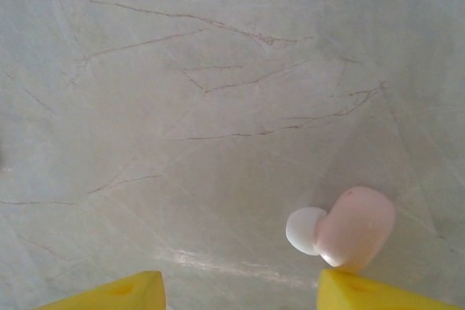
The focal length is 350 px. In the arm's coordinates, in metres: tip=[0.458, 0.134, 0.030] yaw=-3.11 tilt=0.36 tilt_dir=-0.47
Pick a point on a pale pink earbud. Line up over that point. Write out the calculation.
Pale pink earbud: at (354, 227)
Where the gripper would land: (255, 257)
Offset right in the image ≈ 0.028 m
Offset up in the image ≈ 0.018 m
Image right, in the arm's axes = (cos(yaw), sin(yaw)) = (cos(-3.11), sin(-3.11)) = (-1.000, -0.032)
Image up, in the arm's axes = (-sin(yaw), cos(yaw)) = (0.032, -1.000)
Move = offset right × image right + offset up × image up = 0.028 × (-1.000, -0.032) + 0.018 × (0.032, -1.000) = (-0.027, -0.019) m
New position = tip + move = (0.458, 0.134) + (-0.027, -0.019) = (0.431, 0.115) m
Distance to move = √((-0.027)² + (-0.019)²) = 0.033 m
Lined up to begin with (within 0.02 m)? 0.033 ≥ 0.02, so no
